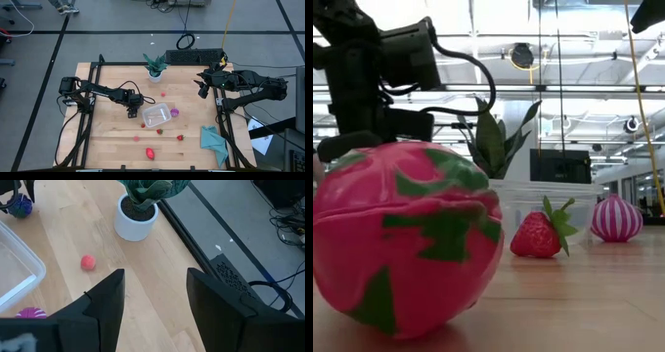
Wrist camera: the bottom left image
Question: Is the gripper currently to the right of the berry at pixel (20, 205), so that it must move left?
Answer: Yes

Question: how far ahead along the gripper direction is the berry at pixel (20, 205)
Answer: 32.5 centimeters

